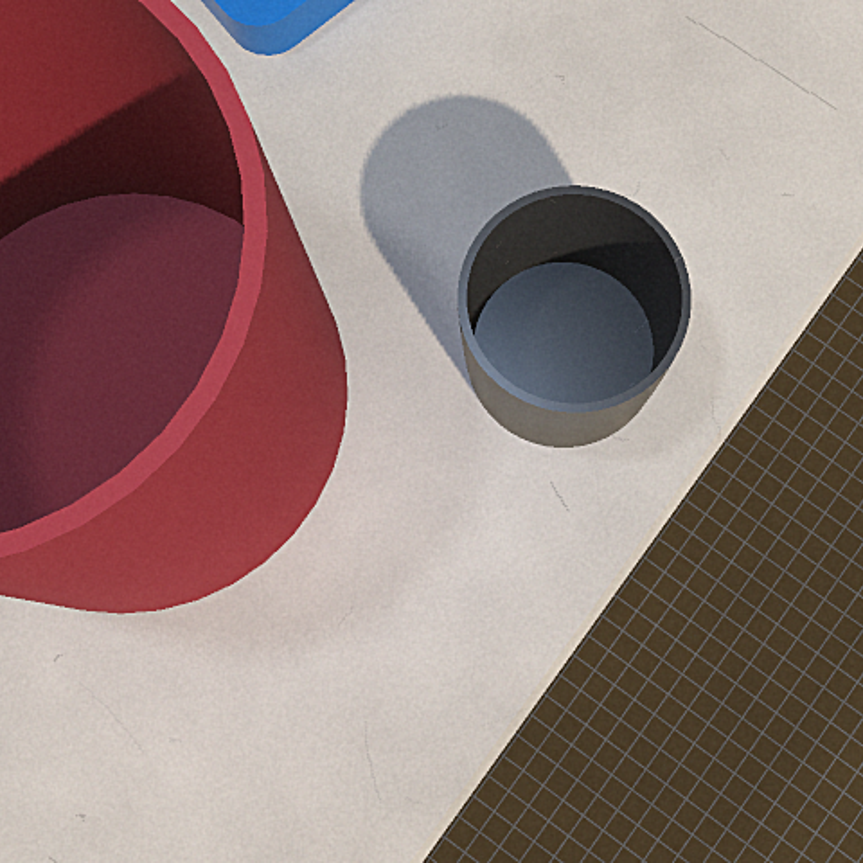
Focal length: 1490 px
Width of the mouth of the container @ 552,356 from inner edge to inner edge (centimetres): 3.8 centimeters
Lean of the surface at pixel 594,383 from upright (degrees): 90°
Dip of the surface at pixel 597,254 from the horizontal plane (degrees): 89°
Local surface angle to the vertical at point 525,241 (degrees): 1°
